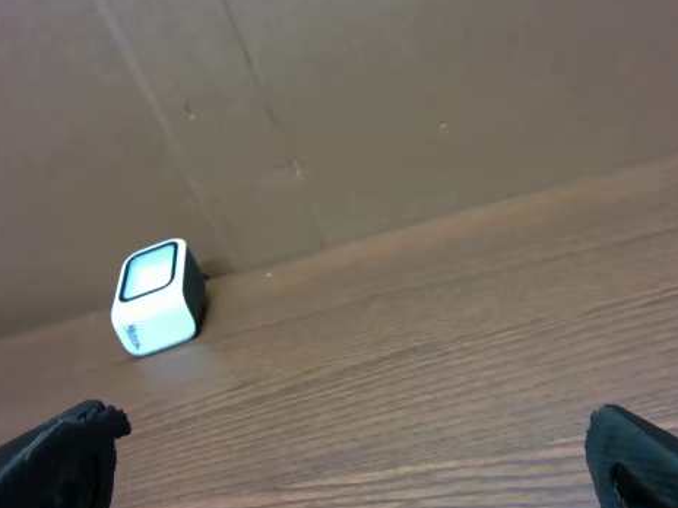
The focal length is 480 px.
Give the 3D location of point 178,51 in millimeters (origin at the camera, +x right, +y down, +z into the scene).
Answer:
(-189, -241, 570)

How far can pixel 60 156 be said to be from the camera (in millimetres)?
661

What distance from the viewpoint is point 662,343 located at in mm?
311

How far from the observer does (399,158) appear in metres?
0.598

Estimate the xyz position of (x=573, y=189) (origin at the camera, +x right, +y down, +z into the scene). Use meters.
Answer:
(0.285, -0.079, 0.560)

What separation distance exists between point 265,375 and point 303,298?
5.09 inches

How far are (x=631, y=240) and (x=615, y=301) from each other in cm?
9.7

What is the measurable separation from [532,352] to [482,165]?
30.5 centimetres

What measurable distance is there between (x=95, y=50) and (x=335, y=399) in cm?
50.6

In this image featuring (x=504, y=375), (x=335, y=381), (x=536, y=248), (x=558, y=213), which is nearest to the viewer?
(x=504, y=375)

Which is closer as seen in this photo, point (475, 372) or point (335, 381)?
point (475, 372)

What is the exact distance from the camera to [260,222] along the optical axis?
0.669m

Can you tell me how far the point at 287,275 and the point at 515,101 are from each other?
0.356m

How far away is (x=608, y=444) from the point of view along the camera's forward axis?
85 millimetres

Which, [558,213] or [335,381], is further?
[558,213]

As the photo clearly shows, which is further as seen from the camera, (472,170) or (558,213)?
(472,170)

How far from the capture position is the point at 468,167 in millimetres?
592

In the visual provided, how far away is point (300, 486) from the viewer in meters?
0.319

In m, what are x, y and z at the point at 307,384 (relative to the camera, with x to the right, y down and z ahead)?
(-0.027, 0.113, 0.413)

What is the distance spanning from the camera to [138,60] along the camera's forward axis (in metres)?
0.582

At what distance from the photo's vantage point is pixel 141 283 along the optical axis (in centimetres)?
57.9

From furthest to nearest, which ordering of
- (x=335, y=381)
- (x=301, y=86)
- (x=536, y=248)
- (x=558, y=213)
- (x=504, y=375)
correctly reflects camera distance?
(x=301, y=86), (x=558, y=213), (x=536, y=248), (x=335, y=381), (x=504, y=375)

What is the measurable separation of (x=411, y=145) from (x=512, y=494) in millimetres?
426
